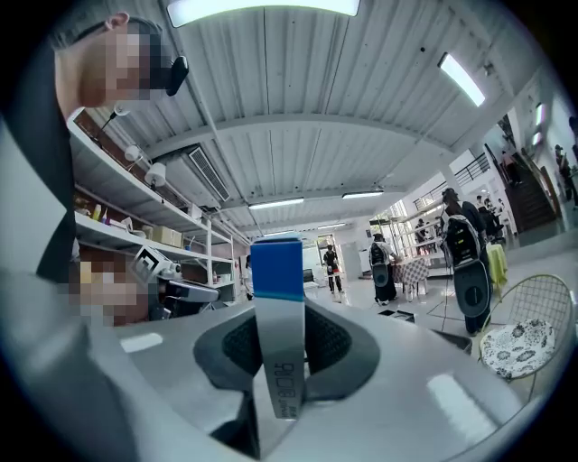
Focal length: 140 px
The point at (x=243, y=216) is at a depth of 3.97 meters.
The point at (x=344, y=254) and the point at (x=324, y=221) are 1.84 meters apart.
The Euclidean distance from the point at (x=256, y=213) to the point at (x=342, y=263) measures 3.91 meters.
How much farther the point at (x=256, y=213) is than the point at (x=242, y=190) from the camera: 1.30 meters.
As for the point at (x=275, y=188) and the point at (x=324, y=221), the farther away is the point at (x=324, y=221).
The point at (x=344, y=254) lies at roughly 5.43 meters from the camera.
